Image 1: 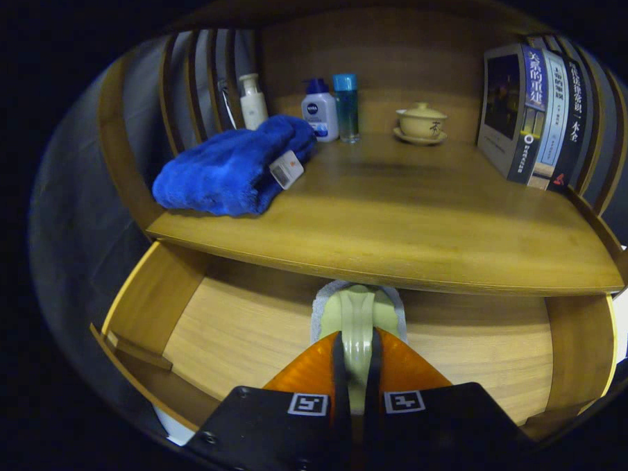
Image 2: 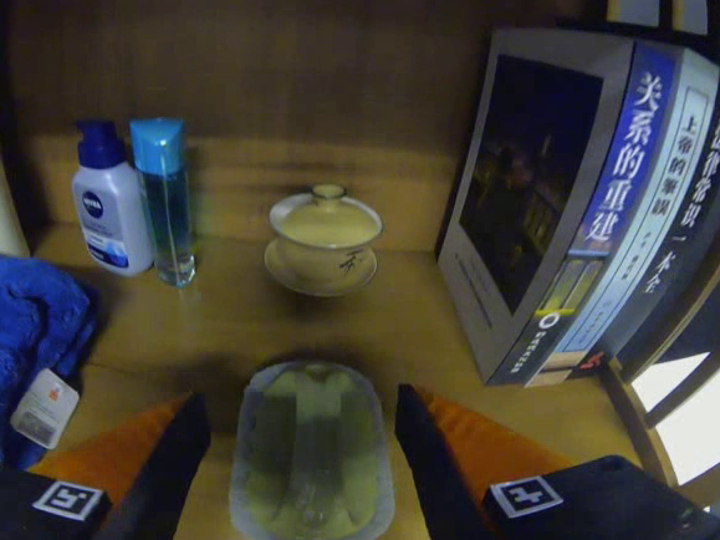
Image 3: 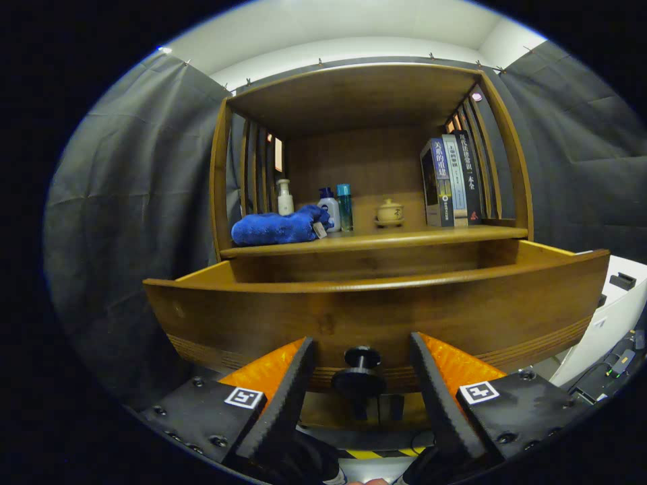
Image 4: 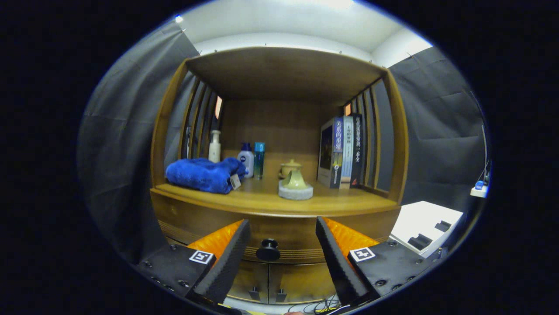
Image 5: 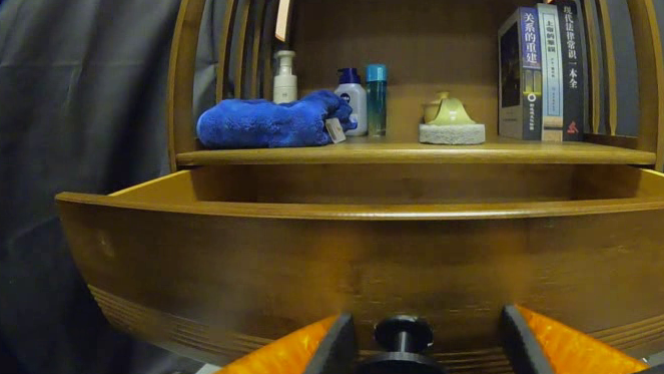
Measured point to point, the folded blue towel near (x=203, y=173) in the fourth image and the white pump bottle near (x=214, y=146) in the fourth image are 26.1 centimetres apart.
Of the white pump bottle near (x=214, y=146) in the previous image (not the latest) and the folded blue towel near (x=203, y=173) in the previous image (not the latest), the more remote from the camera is the white pump bottle.
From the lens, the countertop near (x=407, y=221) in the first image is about 17.4 centimetres away.
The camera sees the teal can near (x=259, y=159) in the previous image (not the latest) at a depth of 51.7 centimetres.
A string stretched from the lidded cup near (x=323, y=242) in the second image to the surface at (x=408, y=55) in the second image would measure 18.1 centimetres.
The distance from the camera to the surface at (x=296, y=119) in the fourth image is 58.6 centimetres.
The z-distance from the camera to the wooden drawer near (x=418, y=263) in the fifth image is 13.6 centimetres.
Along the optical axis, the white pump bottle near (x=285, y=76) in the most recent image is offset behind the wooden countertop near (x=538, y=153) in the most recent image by 33.6 centimetres.
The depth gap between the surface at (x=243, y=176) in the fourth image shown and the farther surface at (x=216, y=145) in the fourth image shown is 8.6 centimetres.
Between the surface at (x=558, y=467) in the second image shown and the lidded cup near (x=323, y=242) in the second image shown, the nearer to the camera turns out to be the surface at (x=558, y=467) in the second image shown.
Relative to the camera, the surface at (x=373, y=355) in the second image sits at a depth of 27.9 centimetres.
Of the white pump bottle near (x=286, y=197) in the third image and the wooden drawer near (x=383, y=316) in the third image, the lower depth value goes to the wooden drawer.
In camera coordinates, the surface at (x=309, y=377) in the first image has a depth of 8.4 centimetres.
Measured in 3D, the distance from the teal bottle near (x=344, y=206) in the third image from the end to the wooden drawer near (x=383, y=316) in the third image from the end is 49.8 centimetres.
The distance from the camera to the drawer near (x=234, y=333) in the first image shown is 25.0 centimetres.
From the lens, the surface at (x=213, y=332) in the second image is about 27.4 centimetres away.
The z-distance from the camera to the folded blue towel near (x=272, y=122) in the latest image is 37.0 centimetres.
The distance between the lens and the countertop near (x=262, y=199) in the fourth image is 27.6 centimetres.
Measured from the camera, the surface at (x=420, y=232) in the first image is 16.2 centimetres away.
